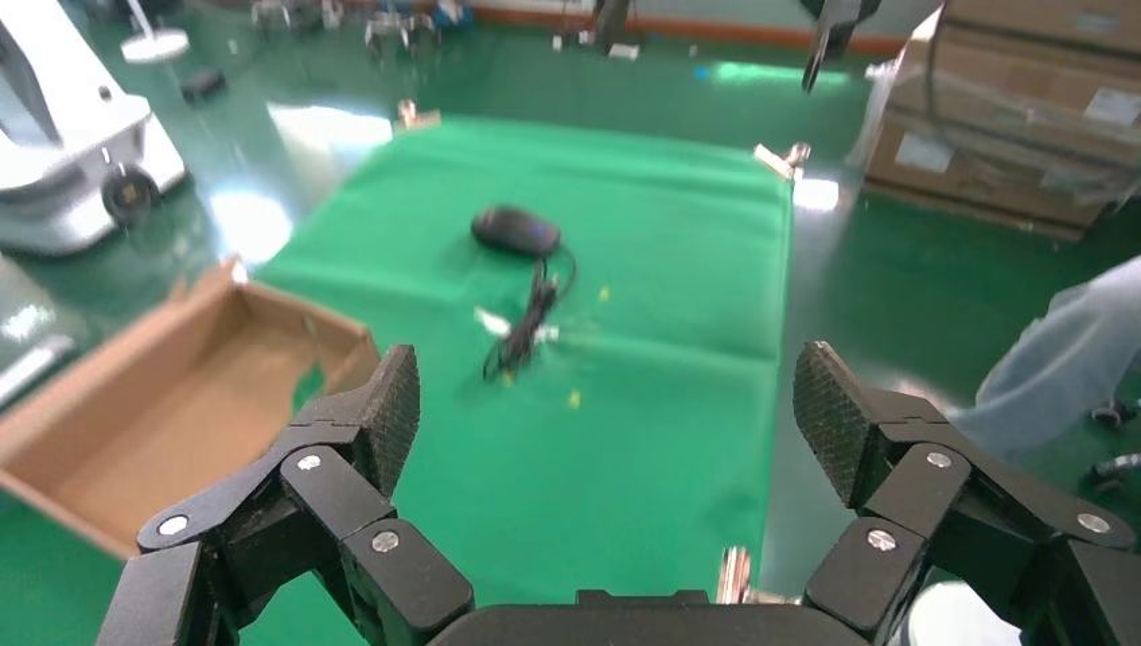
Prompt: Swinging the camera right or left would put the box at pixel 168,409 farther from the centre of view. Which is it?
Response: Right.

Prompt: Pulling the box at pixel 168,409 to centre it in the picture: is the trailing edge its left or right side?
Response: Left.

